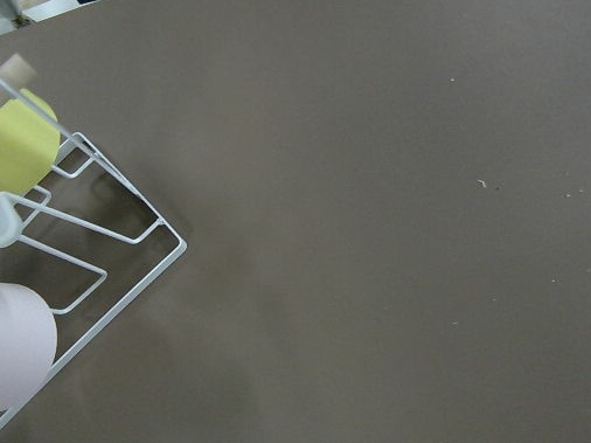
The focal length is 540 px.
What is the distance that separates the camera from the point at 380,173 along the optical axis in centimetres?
41.5

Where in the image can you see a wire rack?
(159, 216)

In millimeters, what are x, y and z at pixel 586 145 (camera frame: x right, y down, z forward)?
(215, -56, 408)

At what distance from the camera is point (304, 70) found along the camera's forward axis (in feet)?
1.447

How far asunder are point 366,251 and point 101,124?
23.7 centimetres

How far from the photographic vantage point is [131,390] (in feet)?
1.267

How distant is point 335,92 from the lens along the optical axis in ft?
1.425

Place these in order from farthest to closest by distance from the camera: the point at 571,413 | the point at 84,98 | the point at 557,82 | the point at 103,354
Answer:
1. the point at 84,98
2. the point at 557,82
3. the point at 103,354
4. the point at 571,413

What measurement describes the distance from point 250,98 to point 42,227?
193mm

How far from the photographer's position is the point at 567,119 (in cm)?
41.4

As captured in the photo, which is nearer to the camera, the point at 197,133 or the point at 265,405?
the point at 265,405

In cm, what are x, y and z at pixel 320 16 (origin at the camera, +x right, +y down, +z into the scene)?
(2.0, -16.8, 45.2)

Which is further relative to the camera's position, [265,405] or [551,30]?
[551,30]

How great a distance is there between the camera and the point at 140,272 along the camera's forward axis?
0.406 m

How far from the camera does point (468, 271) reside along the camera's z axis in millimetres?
391

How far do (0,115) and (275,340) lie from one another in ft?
0.745

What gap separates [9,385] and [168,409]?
0.123m

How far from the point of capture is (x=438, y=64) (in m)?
0.434
